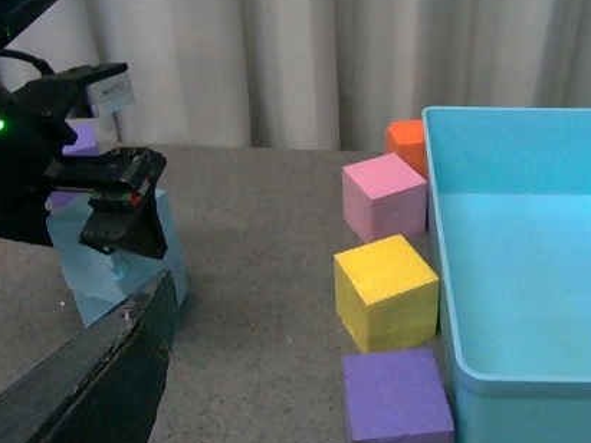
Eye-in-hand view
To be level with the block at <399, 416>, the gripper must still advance 5.1 inches.
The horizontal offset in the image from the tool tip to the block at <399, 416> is 0.7 inches to the right.
